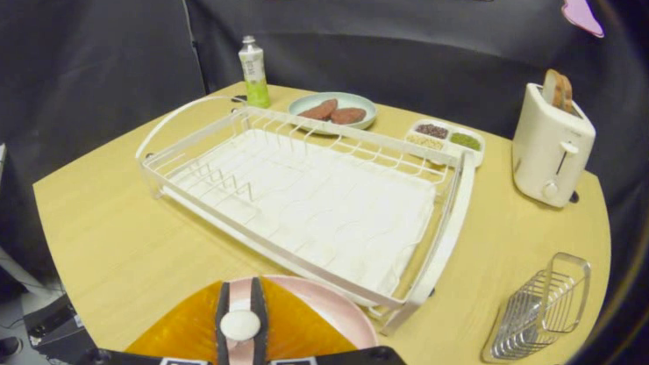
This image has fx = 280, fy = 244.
Question: Estimate the distance from the camera to the surface at [285, 102].
Answer: Depth: 0.750 m.

Question: At what distance from the camera does the bottle near [252, 72] appear?
Answer: I'd say 0.615 m.

Question: How far does the surface at [424, 214] lie from the point of view of this shot?
Answer: Maybe 0.381 m.

Question: How long would a straight line from the surface at [7, 220] to the bottle near [252, 72] be?
Answer: approx 1.063 m

Question: Tell me whether the surface at [198, 137] is closer to the camera than the surface at [209, 0]. Reply YES or NO.
Answer: YES

Question: which one closer to camera, the surface at [260, 205] or the surface at [448, 325]?
Answer: That would be the surface at [448, 325].

Question: depth of the surface at [7, 220]
Answer: It's 0.504 m away.

